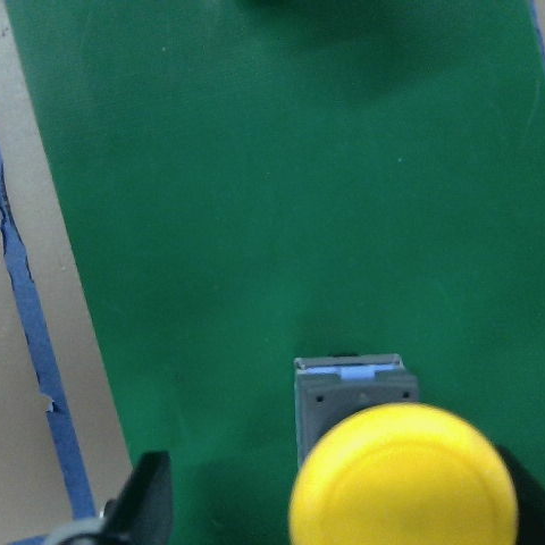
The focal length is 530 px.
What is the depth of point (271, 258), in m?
0.156
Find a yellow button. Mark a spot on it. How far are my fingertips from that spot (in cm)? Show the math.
Where the fingertips would meet: at (320, 462), depth: about 16.0 cm
Yellow button: at (404, 474), depth: about 10.0 cm
Ahead = object depth - fingertip depth = 10.0 - 16.0 = -6.0 cm
Right of the fingertips: about 1.1 cm
Down from the fingertips: about -2.0 cm
Distance = sqrt(ahead^2 + right^2 + down^2) = sqrt((-6.0)^2 + 1.1^2 + (-2.0)^2) = 6.4 cm
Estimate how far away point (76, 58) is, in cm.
15.2
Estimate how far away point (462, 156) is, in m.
0.156
